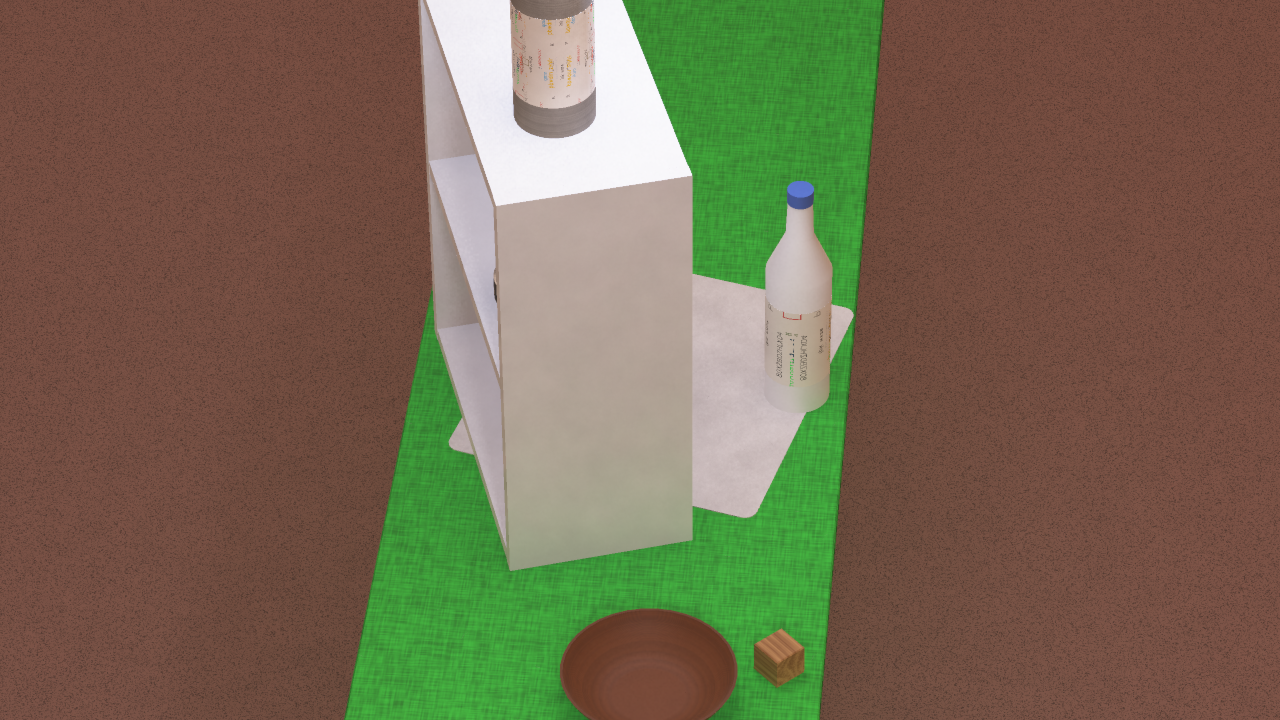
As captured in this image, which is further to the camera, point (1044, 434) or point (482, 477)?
point (1044, 434)

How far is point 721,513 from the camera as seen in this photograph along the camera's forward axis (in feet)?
16.462

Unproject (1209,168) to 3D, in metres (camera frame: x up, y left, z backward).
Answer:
(0.284, -0.844, -6.592)

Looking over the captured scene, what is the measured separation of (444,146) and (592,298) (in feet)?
1.393

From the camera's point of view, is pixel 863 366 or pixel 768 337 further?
pixel 863 366

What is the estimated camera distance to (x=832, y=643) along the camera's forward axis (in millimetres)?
5840

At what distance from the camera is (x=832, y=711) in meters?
5.746

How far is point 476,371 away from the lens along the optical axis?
517.9cm

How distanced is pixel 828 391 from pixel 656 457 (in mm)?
344

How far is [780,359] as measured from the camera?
5098 mm

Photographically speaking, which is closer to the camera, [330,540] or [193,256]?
[330,540]

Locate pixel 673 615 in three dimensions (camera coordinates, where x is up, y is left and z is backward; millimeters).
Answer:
(-278, -36, -4837)

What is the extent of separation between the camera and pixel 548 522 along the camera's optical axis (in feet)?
16.121

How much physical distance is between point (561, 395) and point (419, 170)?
185.1 centimetres

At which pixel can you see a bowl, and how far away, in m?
(648, 667), 4.827 m

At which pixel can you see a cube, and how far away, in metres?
(779, 658), 4.786 metres

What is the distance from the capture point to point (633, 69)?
4.783m

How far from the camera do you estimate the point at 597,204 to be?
463.8 centimetres

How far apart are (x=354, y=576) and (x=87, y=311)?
68.8 centimetres
